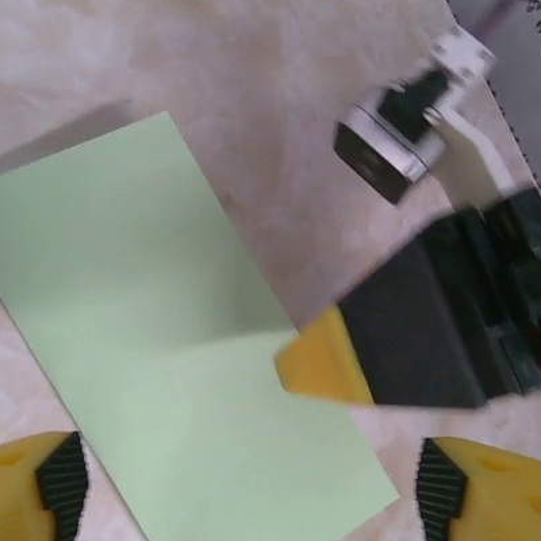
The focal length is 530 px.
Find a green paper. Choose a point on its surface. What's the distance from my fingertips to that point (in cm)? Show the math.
Where the fingertips would meet: at (252, 461), depth ≈ 9.4 cm
Green paper: at (141, 303), depth ≈ 22.8 cm
Forward = object depth - fingertip depth = 22.8 - 9.4 = 13.4 cm
Right of the fingertips ≈ -4.7 cm
Down from the fingertips ≈ -1.9 cm
Distance = sqrt(forward^2 + right^2 + down^2) = sqrt(13.4^2 + (-4.7)^2 + (-1.9)^2) = 14.3 cm
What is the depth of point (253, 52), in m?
0.335
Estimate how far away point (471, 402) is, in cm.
16.3
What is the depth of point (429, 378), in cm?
16.6
